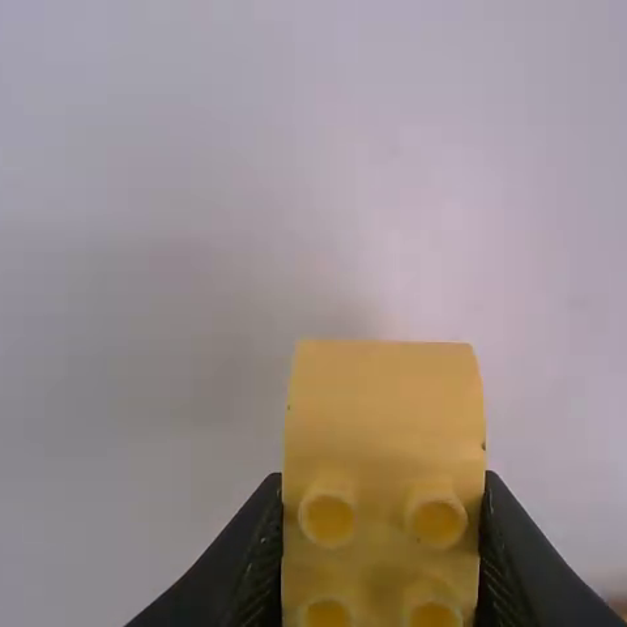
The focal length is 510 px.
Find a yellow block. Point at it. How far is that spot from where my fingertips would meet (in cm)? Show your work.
Where the fingertips would meet: at (371, 503), depth ~ 9.5 cm
Yellow block: at (385, 469), depth ~ 8.5 cm
Forward = object depth - fingertip depth = 8.5 - 9.5 = -1.0 cm
Right of the fingertips ~ 0.2 cm
Down from the fingertips ~ -0.9 cm
Total distance = sqrt(forward**2 + right**2 + down**2) = sqrt((-1.0)**2 + 0.2**2 + (-0.9)**2) = 1.4 cm
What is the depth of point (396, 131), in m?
0.14
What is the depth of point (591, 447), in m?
0.16
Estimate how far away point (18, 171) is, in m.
0.13
